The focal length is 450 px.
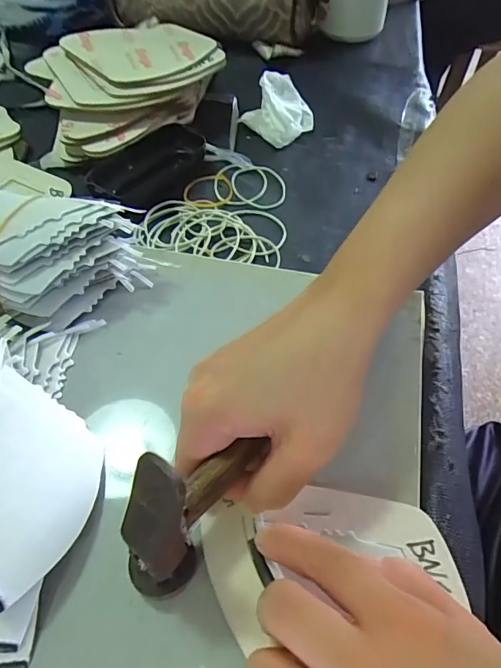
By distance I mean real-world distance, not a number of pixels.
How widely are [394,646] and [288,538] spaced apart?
0.058 m

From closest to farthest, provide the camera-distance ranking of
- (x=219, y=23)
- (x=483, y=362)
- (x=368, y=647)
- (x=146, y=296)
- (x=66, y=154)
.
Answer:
1. (x=368, y=647)
2. (x=146, y=296)
3. (x=66, y=154)
4. (x=219, y=23)
5. (x=483, y=362)

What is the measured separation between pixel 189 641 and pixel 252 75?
51.6 cm

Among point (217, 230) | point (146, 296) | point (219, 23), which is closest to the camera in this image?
point (146, 296)

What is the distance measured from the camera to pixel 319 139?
0.456m

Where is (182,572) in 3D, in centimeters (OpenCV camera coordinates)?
(-3.0, 10.7, 20.1)

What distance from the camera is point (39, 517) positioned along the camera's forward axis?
20.5 cm

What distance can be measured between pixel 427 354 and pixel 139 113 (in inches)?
13.04

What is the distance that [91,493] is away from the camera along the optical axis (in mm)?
225

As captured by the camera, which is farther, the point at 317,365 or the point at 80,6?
the point at 80,6

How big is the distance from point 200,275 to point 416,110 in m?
0.325

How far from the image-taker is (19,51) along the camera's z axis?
1.844 feet

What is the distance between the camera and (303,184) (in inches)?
16.54

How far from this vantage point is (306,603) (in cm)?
16.2

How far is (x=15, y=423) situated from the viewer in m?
0.221

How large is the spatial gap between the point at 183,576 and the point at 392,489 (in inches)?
4.38

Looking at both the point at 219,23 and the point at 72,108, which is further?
the point at 219,23

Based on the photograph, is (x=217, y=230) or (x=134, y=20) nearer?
(x=217, y=230)

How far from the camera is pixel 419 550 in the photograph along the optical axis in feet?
0.701

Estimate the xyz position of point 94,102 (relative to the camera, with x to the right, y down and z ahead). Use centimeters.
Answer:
(-14.2, -20.9, 40.7)

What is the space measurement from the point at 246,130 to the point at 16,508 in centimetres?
40.0

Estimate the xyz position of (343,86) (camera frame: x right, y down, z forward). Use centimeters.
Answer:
(9.9, -26.5, 48.1)

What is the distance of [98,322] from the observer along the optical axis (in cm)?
29.5
